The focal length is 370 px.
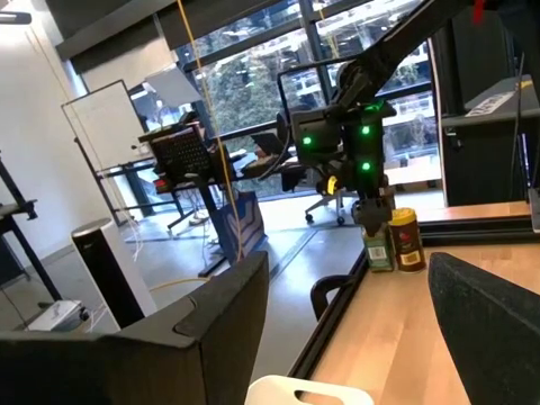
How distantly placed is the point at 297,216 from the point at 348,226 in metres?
0.710

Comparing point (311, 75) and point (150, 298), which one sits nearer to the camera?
point (150, 298)

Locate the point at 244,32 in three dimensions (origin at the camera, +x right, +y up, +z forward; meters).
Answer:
(-0.233, 1.628, 3.521)

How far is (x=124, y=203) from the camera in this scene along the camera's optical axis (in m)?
4.635

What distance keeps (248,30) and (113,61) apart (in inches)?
64.97

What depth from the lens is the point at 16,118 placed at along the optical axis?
394.1 cm

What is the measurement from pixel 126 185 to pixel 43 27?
6.259 feet

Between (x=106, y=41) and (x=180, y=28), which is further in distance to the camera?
(x=106, y=41)

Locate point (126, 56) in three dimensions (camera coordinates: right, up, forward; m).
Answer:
(-1.532, 1.571, 4.089)

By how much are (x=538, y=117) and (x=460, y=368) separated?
38.03 inches

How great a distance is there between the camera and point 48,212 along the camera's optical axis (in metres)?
4.083

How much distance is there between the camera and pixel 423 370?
16.53 inches

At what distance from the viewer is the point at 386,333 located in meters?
0.500

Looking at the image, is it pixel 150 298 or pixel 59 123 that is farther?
pixel 59 123

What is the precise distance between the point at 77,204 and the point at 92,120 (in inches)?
40.99

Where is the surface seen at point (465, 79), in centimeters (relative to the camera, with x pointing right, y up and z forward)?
(61.4, 38.8, 108.7)

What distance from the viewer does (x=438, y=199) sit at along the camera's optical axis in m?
2.935

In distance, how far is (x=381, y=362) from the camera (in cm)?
45.3

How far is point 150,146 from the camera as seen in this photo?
253.7cm

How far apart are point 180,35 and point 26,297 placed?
277.8cm

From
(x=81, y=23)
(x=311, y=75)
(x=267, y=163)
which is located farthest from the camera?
(x=81, y=23)

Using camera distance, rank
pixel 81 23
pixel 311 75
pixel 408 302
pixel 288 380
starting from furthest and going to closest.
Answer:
1. pixel 81 23
2. pixel 311 75
3. pixel 408 302
4. pixel 288 380

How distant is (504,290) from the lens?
72 millimetres
